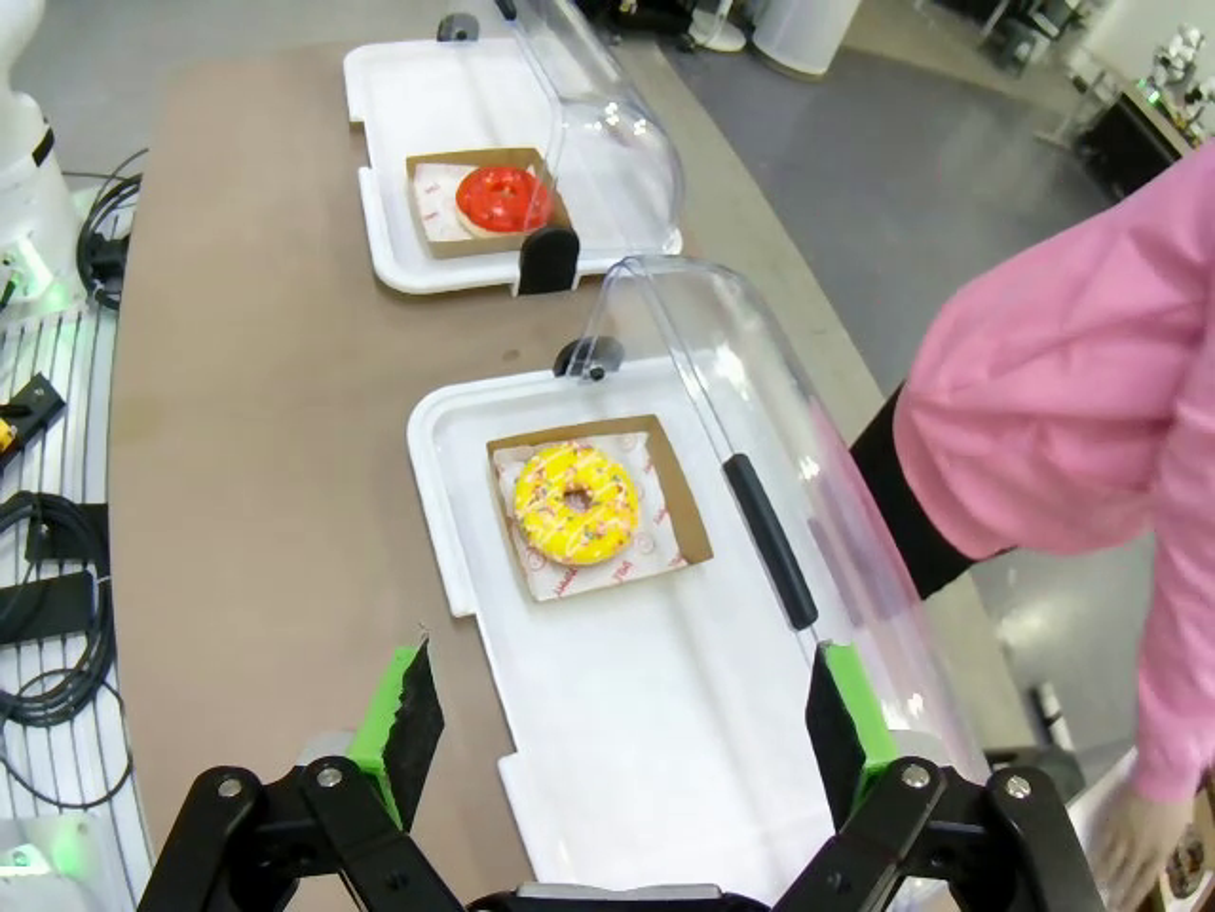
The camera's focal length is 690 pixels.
Q: Is the yellow donut located at (576, 498) wider than 7 cm across? Write 1 for yes and 0 for no.
A: 1
Q: To be placed on the yellow donut located at (576, 498), does the red-glazed donut located at (496, 194) have to go down or up in the frame?
A: Down
